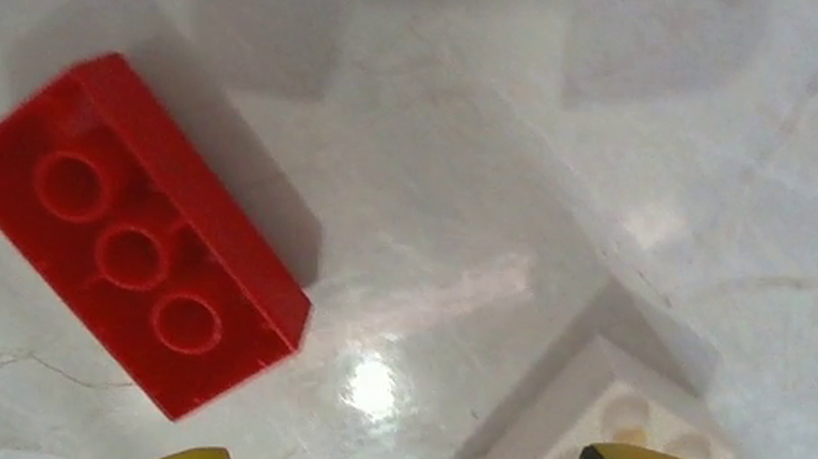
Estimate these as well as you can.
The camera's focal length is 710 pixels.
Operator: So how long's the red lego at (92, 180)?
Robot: around 63 mm
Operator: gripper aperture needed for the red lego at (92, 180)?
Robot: around 35 mm
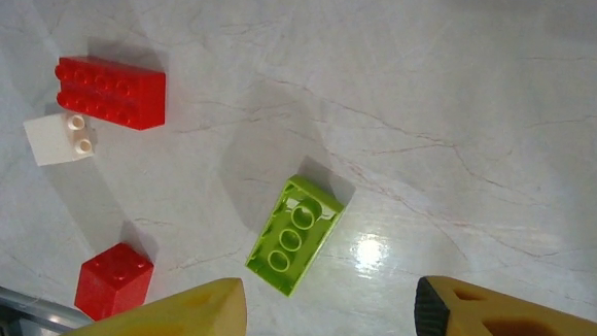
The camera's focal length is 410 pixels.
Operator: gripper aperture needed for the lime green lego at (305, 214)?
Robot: around 32 mm
